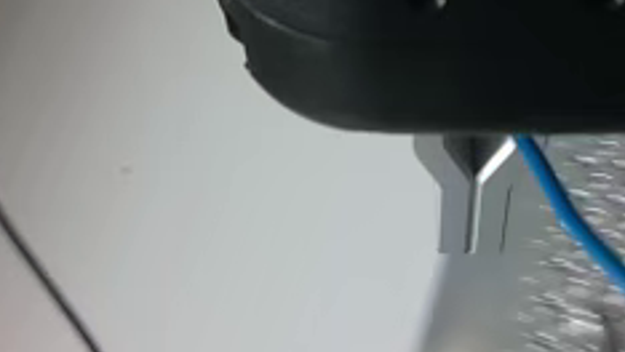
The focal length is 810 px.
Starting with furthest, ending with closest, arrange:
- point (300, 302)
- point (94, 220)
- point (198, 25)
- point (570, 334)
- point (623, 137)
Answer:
point (198, 25), point (94, 220), point (300, 302), point (623, 137), point (570, 334)

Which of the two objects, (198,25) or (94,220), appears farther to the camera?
(198,25)

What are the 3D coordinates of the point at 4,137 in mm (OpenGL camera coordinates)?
(-220, 27, -618)

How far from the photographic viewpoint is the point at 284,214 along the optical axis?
482mm

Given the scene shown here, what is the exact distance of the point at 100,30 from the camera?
633mm

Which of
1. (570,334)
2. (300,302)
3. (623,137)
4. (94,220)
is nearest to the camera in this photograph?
(570,334)

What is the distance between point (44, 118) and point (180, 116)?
0.391 feet

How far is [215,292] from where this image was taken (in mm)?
477

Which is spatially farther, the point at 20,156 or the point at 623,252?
the point at 20,156

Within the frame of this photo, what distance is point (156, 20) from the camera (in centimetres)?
60.7

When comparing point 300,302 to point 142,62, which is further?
point 142,62

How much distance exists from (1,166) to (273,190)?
0.222m

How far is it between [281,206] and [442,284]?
11.5cm

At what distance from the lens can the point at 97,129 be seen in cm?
58.3

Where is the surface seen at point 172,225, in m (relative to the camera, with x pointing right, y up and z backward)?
(-0.085, -0.031, -0.512)

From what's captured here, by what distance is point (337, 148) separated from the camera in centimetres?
48.8

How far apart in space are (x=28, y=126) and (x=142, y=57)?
0.098m

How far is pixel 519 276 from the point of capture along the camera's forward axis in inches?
15.84

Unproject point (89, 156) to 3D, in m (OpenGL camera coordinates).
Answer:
(-0.149, 0.013, -0.572)

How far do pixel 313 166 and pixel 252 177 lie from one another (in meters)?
0.041

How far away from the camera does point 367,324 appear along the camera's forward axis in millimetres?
426

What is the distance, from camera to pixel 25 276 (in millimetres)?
548

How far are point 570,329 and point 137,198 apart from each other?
287 mm
